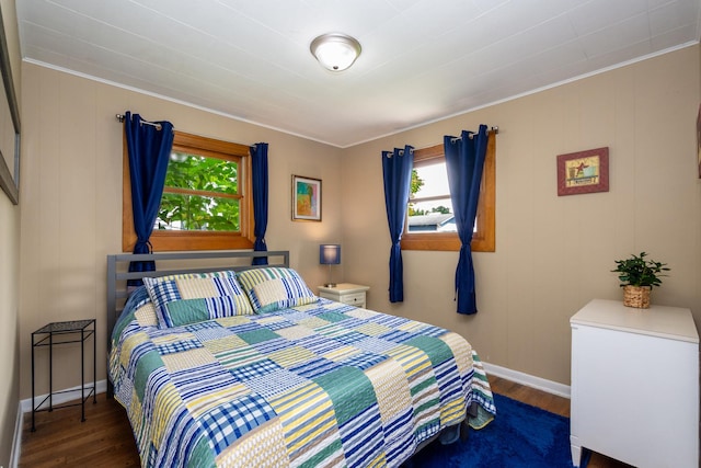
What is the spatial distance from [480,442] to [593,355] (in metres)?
0.82

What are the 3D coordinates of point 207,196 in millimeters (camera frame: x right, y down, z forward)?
(-1415, -369, 3283)

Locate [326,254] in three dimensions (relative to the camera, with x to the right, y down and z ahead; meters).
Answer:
(-0.28, 0.24, 3.88)

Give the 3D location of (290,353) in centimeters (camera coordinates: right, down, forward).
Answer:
(-31, 62, 173)

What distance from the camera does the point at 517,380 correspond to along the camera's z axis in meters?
2.86

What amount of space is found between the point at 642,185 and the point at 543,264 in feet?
2.77

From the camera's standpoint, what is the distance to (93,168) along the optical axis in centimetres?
259

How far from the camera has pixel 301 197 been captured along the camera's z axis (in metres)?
3.95

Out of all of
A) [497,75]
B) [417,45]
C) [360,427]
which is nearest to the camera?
[360,427]

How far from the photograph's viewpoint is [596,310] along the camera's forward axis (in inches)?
79.7

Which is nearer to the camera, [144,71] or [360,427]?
[360,427]

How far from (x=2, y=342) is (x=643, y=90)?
396 cm

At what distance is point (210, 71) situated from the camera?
247cm

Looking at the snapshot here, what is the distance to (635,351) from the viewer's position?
1.67 meters

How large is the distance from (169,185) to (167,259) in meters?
0.69

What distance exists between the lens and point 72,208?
2.51 meters

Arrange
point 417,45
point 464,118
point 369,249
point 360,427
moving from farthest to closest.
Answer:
1. point 369,249
2. point 464,118
3. point 417,45
4. point 360,427

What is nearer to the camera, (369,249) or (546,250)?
(546,250)

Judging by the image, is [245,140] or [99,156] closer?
[99,156]

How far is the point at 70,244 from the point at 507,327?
3.59 m

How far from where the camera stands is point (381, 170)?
3963 mm

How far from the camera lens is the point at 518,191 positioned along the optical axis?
287 cm

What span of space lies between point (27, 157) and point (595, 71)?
4.13m
